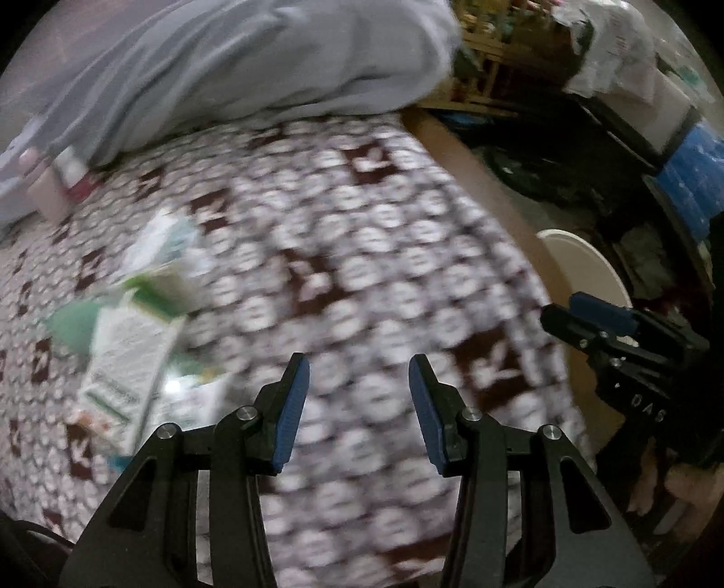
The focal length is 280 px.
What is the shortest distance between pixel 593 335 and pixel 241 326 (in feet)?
0.748

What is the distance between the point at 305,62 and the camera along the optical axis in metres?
0.209

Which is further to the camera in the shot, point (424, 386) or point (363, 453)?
point (363, 453)

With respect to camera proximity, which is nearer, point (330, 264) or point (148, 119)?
point (330, 264)

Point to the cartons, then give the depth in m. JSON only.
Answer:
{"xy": [131, 362], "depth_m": 0.128}

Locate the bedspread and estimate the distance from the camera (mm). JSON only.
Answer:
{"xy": [362, 235], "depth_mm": 216}

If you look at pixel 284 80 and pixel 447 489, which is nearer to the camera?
pixel 447 489

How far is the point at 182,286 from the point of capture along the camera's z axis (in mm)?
176

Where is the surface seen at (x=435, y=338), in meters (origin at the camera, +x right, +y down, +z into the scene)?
(0.052, 0.029, 0.181)

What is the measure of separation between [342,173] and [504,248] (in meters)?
0.160

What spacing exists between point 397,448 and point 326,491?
50 millimetres

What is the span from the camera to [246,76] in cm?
22.0

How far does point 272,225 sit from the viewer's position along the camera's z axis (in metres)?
0.215

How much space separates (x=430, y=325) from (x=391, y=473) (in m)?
0.100

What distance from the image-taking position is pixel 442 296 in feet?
0.635

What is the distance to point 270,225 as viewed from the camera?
21.5 centimetres

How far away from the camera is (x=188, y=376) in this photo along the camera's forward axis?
0.453 feet

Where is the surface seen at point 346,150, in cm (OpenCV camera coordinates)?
(-1.2, -15.1, 26.3)

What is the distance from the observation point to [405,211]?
0.237 m
